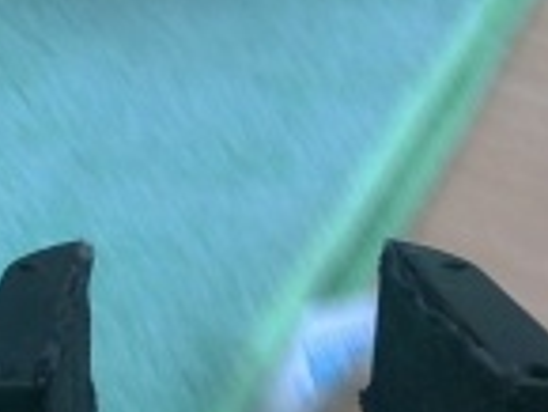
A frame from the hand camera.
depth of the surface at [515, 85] In camera coordinates, the surface at [515, 85] has a depth of 19.5 cm.
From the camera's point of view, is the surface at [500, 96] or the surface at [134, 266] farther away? In this photo, of the surface at [134, 266] and the surface at [500, 96], the more distant one is the surface at [500, 96].
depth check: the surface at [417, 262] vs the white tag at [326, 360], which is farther Checking the surface at [417, 262] against the white tag at [326, 360], the farther from the camera turns out to be the white tag at [326, 360].
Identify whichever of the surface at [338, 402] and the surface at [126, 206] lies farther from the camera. Comparing the surface at [338, 402] with the surface at [126, 206], the object at greater depth is the surface at [126, 206].
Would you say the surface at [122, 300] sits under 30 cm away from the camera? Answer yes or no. Yes
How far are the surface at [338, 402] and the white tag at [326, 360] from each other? The estimated distance from the white tag at [326, 360] to the surface at [338, 402] is 0.7 cm.
